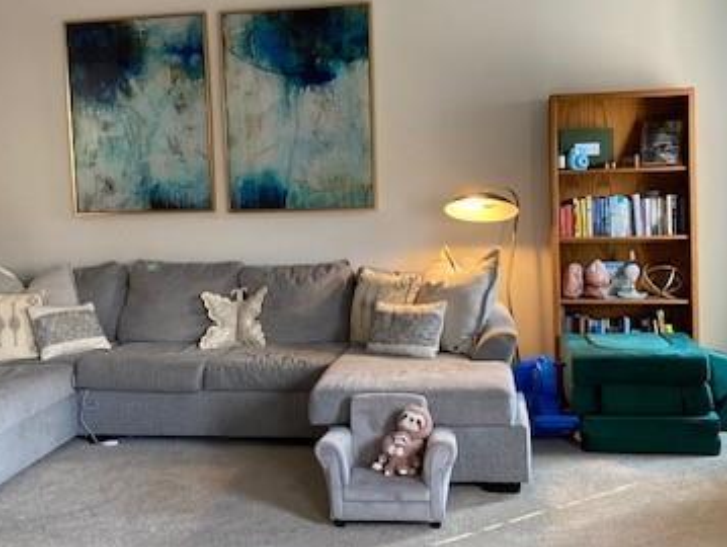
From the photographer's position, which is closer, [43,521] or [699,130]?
[43,521]

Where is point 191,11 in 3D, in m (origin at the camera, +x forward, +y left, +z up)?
(5.85, 1.05, 1.60)

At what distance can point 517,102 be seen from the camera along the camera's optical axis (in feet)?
18.5

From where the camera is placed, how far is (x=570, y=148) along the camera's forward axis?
542 centimetres

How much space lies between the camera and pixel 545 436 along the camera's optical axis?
16.8ft

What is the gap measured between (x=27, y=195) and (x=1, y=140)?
39 cm

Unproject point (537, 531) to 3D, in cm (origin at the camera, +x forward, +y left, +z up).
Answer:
(386, -67, -100)

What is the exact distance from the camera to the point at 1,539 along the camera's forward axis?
151 inches

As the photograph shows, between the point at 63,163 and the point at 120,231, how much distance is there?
1.90 feet

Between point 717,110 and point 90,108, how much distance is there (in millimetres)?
3727

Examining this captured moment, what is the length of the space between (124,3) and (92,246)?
1542 mm

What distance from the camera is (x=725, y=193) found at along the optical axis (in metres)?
5.57

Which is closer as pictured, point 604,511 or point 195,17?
point 604,511

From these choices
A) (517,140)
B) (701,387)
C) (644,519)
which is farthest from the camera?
(517,140)

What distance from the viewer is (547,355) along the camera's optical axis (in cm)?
567

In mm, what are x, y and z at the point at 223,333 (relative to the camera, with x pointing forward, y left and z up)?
(5405, 781, -332)

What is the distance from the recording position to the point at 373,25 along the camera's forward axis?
18.6ft

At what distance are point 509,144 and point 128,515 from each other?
2987 mm

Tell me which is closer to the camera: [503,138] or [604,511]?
[604,511]

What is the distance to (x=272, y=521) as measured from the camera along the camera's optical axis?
13.1 ft

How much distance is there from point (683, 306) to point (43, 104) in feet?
13.3

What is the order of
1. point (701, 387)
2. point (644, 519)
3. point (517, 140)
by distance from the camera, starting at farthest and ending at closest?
point (517, 140)
point (701, 387)
point (644, 519)

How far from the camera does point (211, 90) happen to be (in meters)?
5.89
